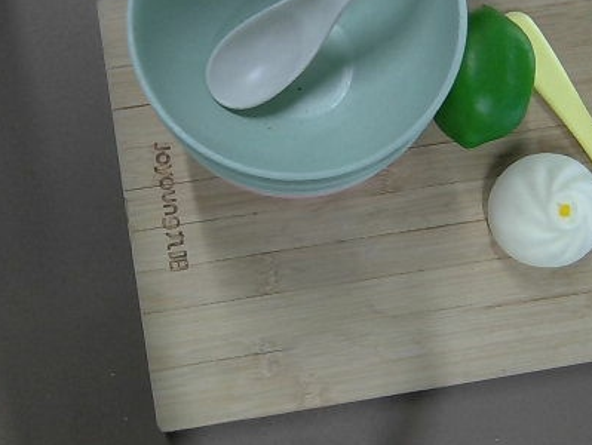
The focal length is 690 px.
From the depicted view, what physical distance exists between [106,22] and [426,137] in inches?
7.28

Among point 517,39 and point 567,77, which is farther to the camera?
point 567,77

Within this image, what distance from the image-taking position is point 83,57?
1.255 ft

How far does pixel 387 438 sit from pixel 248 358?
89 millimetres

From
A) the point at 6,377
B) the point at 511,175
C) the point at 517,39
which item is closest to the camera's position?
the point at 517,39

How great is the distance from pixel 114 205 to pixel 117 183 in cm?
1.2

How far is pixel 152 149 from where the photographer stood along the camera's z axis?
1.206ft

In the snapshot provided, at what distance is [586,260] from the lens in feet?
1.23

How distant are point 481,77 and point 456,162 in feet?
0.19

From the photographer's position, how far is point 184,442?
14.84 inches

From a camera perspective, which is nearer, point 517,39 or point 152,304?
point 517,39

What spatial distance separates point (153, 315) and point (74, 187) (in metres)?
0.08

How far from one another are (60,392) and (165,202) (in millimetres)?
119

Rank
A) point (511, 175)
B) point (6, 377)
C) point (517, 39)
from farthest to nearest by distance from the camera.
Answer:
1. point (6, 377)
2. point (511, 175)
3. point (517, 39)

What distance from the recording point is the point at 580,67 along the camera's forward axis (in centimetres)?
37.6

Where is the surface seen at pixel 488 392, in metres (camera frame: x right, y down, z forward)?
(0.106, 0.093, 0.380)

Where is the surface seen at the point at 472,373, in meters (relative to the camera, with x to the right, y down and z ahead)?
(0.095, 0.081, 0.372)

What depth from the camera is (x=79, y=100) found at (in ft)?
1.25

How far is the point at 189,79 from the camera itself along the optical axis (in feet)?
0.99

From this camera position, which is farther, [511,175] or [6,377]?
[6,377]

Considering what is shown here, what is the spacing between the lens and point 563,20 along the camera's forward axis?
0.38m

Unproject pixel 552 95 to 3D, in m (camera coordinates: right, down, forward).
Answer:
(0.139, -0.069, 0.369)

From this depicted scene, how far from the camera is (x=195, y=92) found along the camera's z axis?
302 millimetres
